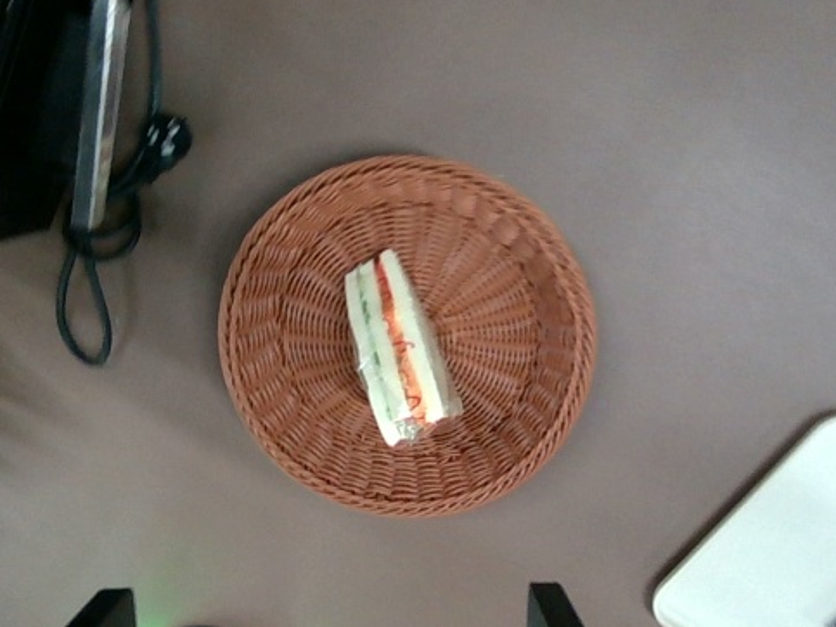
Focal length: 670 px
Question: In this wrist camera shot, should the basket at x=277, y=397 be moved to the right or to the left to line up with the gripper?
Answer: right

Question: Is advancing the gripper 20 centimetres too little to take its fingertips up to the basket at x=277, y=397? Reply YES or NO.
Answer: YES

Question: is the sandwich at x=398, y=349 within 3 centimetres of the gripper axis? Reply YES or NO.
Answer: YES

